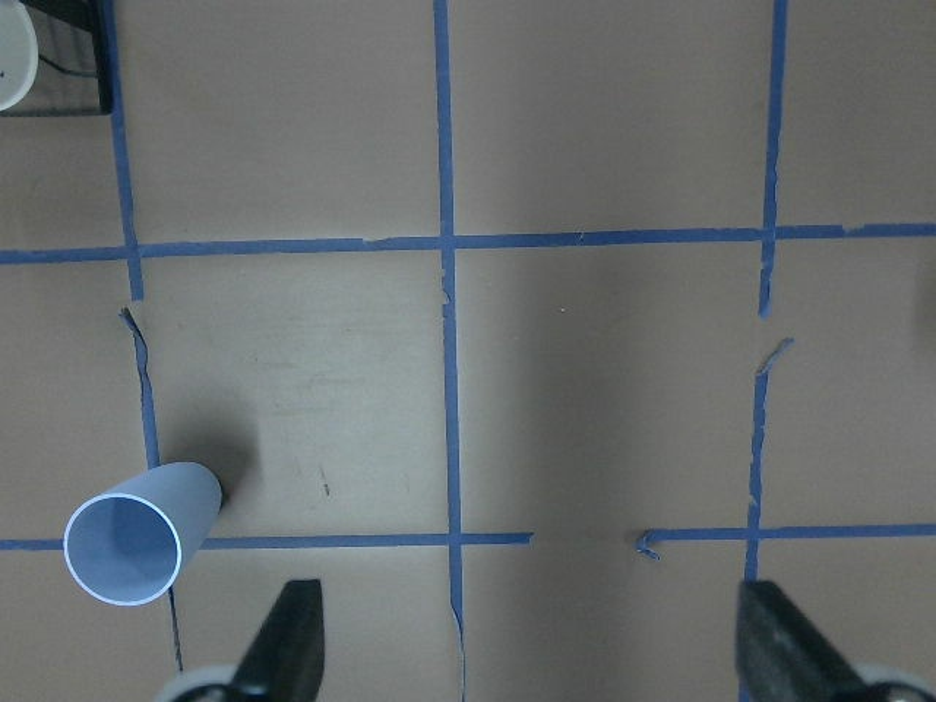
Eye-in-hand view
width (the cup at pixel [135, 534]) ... 77 mm
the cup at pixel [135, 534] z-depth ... 510 mm
